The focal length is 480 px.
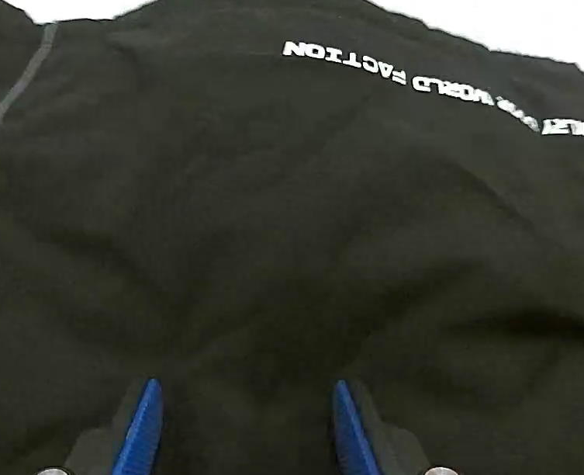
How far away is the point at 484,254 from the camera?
152mm

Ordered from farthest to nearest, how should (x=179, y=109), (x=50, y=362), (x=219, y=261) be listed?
(x=179, y=109) → (x=219, y=261) → (x=50, y=362)

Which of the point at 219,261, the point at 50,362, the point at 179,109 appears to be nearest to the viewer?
the point at 50,362

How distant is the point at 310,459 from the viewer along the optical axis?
0.367ft

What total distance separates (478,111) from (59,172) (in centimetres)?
17.8

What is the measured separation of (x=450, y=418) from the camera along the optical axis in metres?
0.13

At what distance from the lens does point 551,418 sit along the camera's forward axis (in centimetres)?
13.2

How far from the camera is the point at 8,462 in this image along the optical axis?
9.2 centimetres

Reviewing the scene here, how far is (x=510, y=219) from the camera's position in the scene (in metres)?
0.17

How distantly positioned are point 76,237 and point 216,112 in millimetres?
68

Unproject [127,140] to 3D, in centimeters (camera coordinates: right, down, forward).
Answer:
(-5.5, -3.3, 15.3)

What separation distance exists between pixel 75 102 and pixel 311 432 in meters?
0.14

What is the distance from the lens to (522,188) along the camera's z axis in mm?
181

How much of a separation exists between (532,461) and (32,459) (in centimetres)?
14.0

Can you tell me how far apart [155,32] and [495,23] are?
473 mm

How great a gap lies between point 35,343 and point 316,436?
0.08 metres

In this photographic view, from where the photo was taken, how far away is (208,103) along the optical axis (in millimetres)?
169

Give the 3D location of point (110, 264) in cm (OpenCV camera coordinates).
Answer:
(-5.1, 0.7, 13.0)

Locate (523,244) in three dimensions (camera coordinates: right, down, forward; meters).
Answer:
(0.084, 0.002, 0.160)

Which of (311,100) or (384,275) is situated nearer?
(384,275)

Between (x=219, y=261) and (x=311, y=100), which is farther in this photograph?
(x=311, y=100)

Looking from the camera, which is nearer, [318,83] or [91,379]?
[91,379]

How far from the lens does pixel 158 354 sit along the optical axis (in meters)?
0.12
